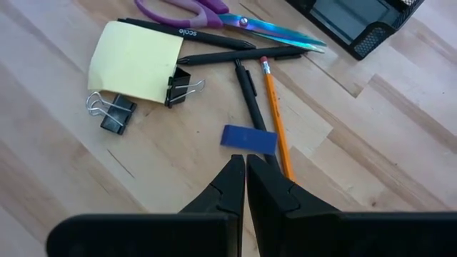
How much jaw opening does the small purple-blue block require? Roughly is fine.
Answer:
In reality, the small purple-blue block is 21 mm wide.
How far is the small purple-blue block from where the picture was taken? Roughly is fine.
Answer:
The distance from the camera to the small purple-blue block is 213 mm.
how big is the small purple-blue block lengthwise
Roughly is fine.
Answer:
The estimated length of the small purple-blue block is 51 mm.
